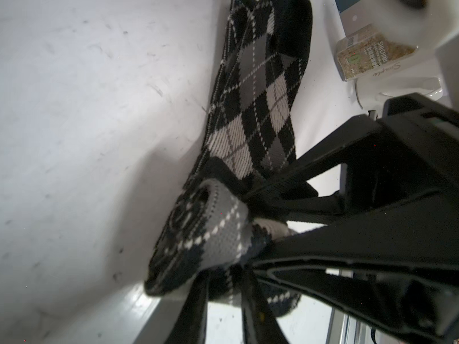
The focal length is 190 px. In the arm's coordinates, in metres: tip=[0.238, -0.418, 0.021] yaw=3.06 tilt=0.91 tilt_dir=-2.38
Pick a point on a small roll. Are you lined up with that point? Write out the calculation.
Small roll: pixel (204, 235)
Where the gripper would land if lowered vertically: (221, 279)
Error right in the image: about -0.022 m
Error up in the image: about 0.023 m
Image right, in the arm's axes = (cos(yaw), sin(yaw)) = (cos(3.06), sin(3.06)) = (-0.997, 0.082)
Image up, in the arm's axes = (-sin(yaw), cos(yaw)) = (-0.082, -0.997)
Move = error right * image right + error up * image up = -0.022 * (-0.997, 0.082) + 0.023 * (-0.082, -0.997) = (0.020, -0.025) m
New position = tip + move = (0.238, -0.418) + (0.020, -0.025) = (0.258, -0.443) m
Distance to move = sqrt(0.020^2 + (-0.025)^2) = 0.032 m
Lined up (within 0.02 m)? 0.032 >= 0.02, so no
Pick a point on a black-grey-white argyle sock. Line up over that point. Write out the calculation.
Black-grey-white argyle sock: pixel (258, 98)
Where the gripper would land if lowered vertically: (221, 279)
Error right in the image: about 0.040 m
Error up in the image: about 0.104 m
Image right, in the arm's axes = (cos(yaw), sin(yaw)) = (cos(3.06), sin(3.06)) = (-0.997, 0.082)
Image up, in the arm's axes = (-sin(yaw), cos(yaw)) = (-0.082, -0.997)
Move = error right * image right + error up * image up = 0.040 * (-0.997, 0.082) + 0.104 * (-0.082, -0.997) = (-0.048, -0.100) m
New position = tip + move = (0.238, -0.418) + (-0.048, -0.100) = (0.190, -0.518) m
Distance to move = sqrt((-0.048)^2 + (-0.100)^2) = 0.111 m
Lined up before moving (within 0.02 m)? 0.111 >= 0.02, so no
